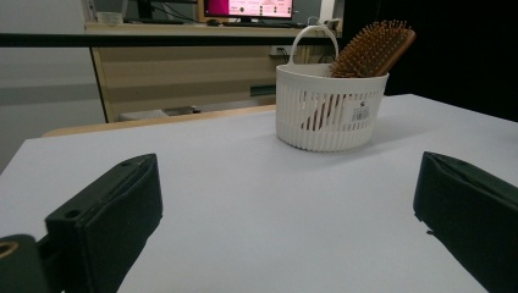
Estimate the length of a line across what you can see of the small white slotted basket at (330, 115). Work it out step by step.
Physical span: about 14.6 cm
Opposite edges: (276, 77), (379, 106)
Span in the image = sqrt((379 - 276)^2 + (106 - 77)^2) = 107 px
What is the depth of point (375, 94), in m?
0.34
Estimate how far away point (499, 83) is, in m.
0.89
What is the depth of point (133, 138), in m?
0.38
